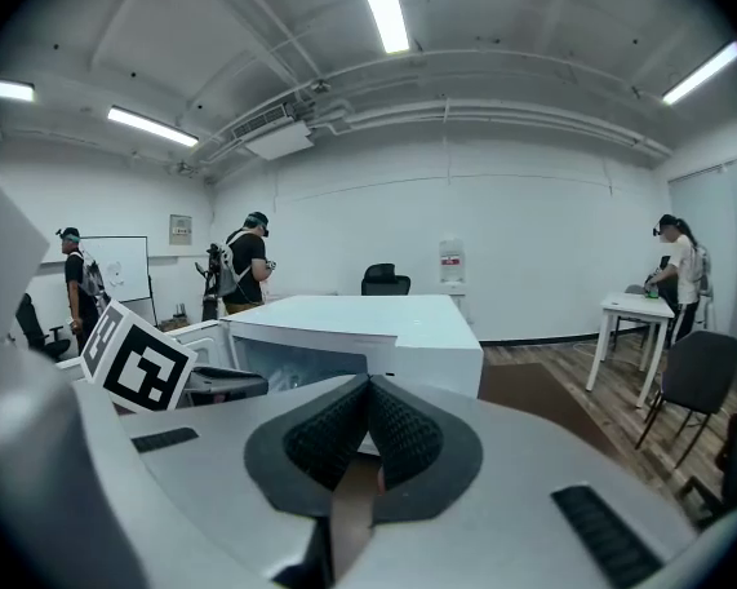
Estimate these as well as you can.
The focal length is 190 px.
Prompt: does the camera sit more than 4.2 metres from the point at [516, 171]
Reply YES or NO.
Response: NO

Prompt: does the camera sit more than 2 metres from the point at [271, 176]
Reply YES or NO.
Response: YES

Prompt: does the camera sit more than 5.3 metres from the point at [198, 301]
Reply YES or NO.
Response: NO

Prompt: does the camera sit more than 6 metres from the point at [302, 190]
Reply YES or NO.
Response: NO

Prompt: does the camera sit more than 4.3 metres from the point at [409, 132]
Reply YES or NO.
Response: NO

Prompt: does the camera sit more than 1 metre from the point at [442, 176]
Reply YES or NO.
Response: YES

